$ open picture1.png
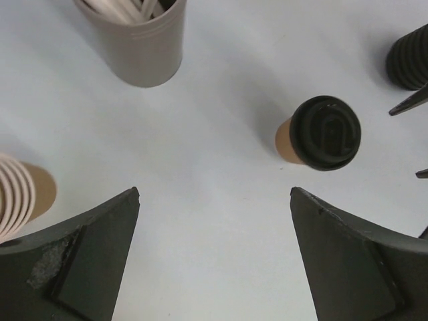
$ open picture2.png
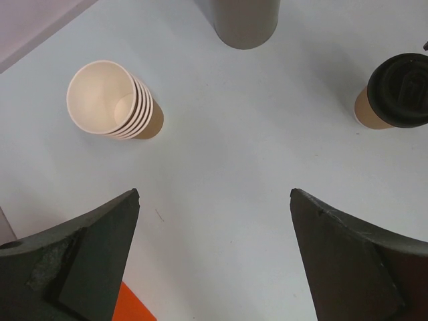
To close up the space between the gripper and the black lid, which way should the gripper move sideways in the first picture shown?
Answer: Right.
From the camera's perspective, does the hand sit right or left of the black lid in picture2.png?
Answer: Left.
